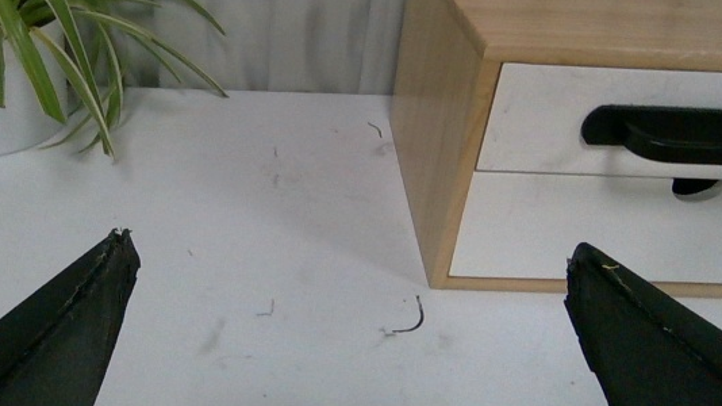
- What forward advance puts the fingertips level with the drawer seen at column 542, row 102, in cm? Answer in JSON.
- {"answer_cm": 22.1}
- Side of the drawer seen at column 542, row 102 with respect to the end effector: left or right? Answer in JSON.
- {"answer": "right"}
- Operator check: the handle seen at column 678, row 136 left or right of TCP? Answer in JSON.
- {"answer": "right"}
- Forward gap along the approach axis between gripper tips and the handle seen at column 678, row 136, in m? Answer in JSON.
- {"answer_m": 0.200}
